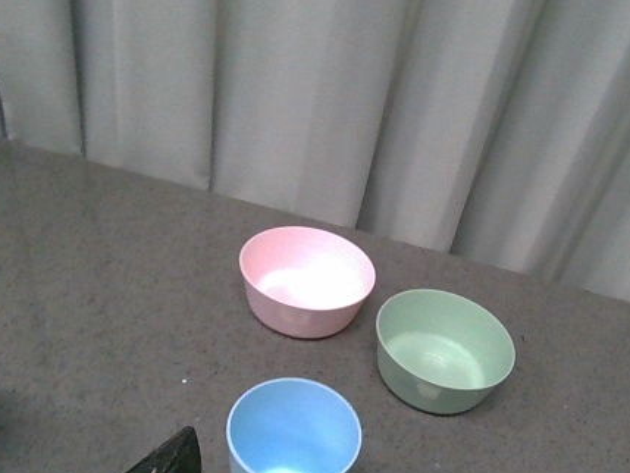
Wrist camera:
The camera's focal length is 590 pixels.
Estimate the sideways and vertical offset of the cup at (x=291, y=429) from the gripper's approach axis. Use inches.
2.7 inches left; 7.5 inches down
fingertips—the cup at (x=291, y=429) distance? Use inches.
11.7 inches
